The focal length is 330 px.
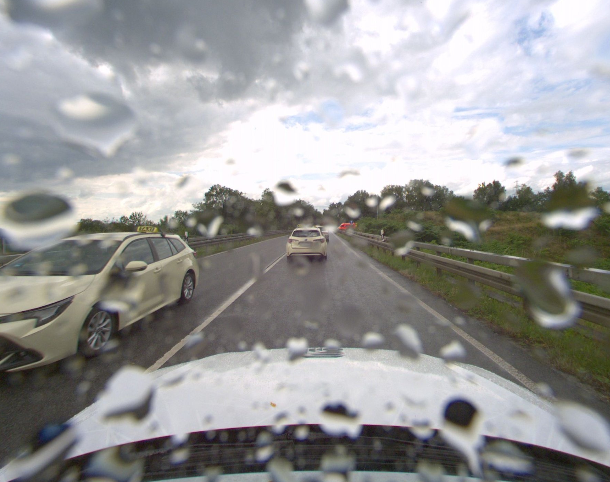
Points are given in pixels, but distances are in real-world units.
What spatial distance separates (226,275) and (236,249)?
12.0m

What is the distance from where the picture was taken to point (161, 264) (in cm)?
562

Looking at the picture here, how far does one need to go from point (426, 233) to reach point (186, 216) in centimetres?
5355

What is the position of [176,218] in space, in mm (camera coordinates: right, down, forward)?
(-28735, -4924, 74714)

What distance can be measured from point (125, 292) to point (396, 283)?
6.19m

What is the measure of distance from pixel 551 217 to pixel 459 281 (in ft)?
242

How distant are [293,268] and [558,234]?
231 feet

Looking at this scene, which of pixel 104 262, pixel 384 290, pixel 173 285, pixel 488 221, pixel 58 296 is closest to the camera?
pixel 58 296

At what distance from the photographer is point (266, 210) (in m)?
65.6

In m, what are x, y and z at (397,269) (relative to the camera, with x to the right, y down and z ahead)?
(3.09, 0.93, 11.17)

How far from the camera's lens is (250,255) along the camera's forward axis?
56.3 ft

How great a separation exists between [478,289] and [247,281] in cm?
572

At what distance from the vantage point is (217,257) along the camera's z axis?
648 inches

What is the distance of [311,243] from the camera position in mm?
13699

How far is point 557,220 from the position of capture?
215 ft

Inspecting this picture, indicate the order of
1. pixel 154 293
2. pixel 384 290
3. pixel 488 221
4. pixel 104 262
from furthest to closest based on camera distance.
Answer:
pixel 488 221
pixel 384 290
pixel 154 293
pixel 104 262

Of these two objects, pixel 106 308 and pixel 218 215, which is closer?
pixel 106 308

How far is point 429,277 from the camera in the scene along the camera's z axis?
885 centimetres

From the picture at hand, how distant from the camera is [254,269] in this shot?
1177 centimetres

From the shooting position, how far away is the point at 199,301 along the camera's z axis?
6.74 metres

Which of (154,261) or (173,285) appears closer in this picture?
(154,261)

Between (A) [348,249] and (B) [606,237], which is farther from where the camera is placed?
(B) [606,237]

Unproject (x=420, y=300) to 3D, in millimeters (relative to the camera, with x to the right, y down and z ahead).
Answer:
(2292, 1169, 6647)
